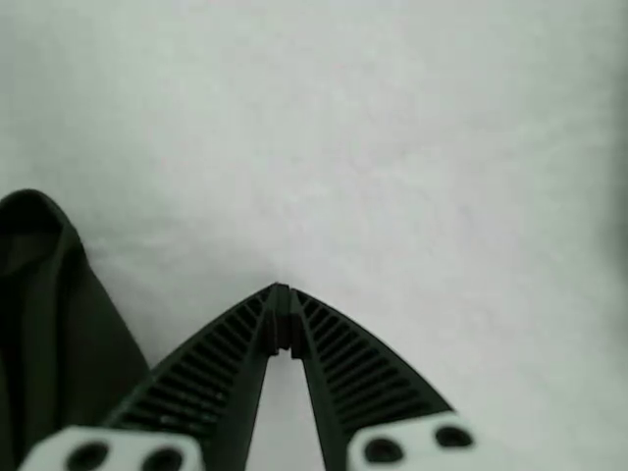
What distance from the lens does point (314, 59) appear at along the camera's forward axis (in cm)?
13.5

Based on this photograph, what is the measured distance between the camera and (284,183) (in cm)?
14.1

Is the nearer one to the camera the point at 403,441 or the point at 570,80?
the point at 403,441

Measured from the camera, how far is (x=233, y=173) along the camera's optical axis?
0.467 feet

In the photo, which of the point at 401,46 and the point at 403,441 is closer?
the point at 403,441

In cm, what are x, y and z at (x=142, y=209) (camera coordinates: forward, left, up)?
(14.7, 5.7, 0.9)

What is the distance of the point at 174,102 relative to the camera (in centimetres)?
14.1

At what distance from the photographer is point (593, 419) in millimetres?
143

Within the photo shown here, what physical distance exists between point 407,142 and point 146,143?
0.083 meters

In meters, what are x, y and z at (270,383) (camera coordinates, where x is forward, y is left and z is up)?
(0.151, 0.015, -0.050)

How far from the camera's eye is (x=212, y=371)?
94mm

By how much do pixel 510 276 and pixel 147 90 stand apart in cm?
12.8

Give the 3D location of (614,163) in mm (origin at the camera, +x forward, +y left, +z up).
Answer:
(130, -88, 21)

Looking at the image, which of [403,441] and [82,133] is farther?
[82,133]

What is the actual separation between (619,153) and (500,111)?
36 mm

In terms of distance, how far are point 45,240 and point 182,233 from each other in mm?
43

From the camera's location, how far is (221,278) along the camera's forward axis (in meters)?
0.149

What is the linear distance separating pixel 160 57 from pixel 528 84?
112 mm

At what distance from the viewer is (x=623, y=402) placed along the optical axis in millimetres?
140

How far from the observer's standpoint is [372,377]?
0.294 feet

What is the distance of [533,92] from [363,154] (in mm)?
52
